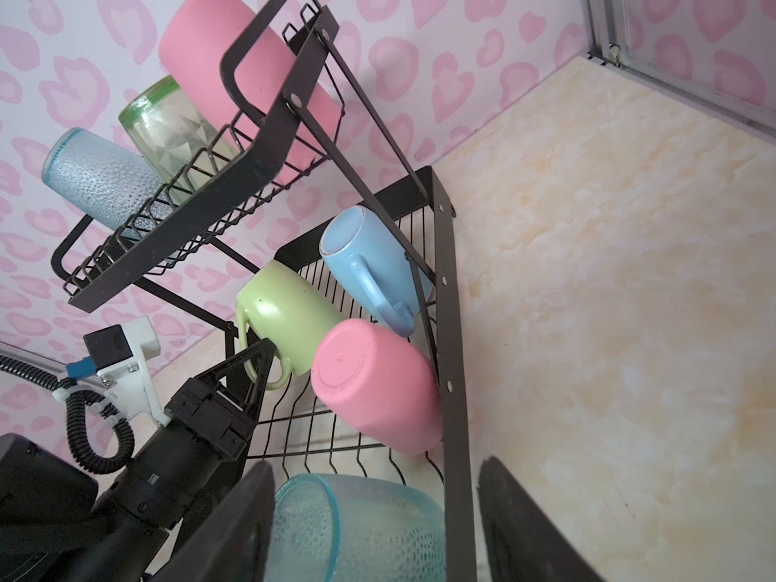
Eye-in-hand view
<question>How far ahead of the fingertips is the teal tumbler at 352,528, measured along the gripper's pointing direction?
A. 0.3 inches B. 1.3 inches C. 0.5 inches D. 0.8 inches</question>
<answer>B.</answer>
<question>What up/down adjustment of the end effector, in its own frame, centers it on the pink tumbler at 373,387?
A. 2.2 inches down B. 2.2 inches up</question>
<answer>A.</answer>
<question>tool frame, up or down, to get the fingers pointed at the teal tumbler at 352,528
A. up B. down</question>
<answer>B.</answer>
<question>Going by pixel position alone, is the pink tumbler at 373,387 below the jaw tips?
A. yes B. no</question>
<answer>B.</answer>
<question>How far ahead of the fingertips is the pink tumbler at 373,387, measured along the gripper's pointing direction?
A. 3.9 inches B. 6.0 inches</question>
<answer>A.</answer>
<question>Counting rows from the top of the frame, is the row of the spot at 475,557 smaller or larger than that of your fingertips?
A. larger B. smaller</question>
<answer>A.</answer>
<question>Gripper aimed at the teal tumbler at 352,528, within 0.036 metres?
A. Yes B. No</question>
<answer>B.</answer>
